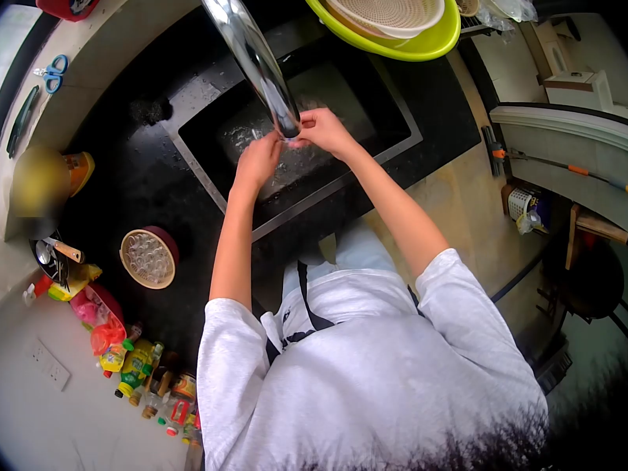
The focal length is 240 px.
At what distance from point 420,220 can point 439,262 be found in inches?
2.67

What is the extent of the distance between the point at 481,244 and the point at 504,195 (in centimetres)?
44.1

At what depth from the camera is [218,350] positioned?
285mm

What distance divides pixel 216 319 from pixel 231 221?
0.514 ft

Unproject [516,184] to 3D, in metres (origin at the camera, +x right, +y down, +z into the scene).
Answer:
(1.572, -0.389, 1.348)

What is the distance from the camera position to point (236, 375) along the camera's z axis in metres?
0.250

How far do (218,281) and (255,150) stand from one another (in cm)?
23.7

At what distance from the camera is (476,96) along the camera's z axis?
3.757 feet

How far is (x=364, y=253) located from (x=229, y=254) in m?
0.409

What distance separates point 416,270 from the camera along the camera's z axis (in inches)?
13.94

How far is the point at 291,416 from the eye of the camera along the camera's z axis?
0.746 feet

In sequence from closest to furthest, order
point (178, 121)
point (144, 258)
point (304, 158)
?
1. point (178, 121)
2. point (144, 258)
3. point (304, 158)

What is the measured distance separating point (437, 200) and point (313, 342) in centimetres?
140.0

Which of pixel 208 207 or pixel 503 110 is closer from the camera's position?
pixel 208 207

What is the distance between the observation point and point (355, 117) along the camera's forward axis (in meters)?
0.634

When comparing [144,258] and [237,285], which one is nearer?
[237,285]

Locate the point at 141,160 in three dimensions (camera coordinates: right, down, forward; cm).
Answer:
(-42.7, -18.7, 46.8)

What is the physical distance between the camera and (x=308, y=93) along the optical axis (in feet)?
1.917

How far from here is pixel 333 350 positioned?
12.88 inches

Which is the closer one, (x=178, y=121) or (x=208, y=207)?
(x=178, y=121)

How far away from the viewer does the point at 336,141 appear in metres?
0.381

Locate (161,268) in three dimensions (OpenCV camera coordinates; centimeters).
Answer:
(-38.0, 8.4, 51.7)

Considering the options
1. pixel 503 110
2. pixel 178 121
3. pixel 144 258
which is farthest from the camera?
pixel 503 110
